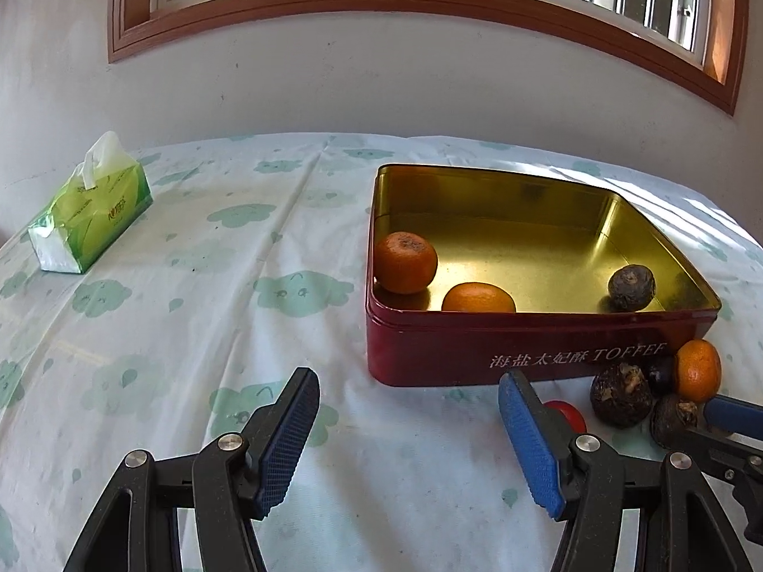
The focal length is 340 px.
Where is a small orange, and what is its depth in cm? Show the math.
Location: (404, 256)
Opposite edges: (373, 263), (437, 263)
Span in pixels = 437 - 373 = 64 px
True span ≈ 4.0 cm
Distance from the camera = focal length × true span / span in pixels = 340 × 4.0 / 64 = 21.2 cm
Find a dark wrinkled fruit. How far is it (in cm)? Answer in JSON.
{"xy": [621, 398], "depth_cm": 14.5}
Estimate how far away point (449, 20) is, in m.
0.48
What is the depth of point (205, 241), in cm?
25.6
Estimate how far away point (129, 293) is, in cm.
19.9
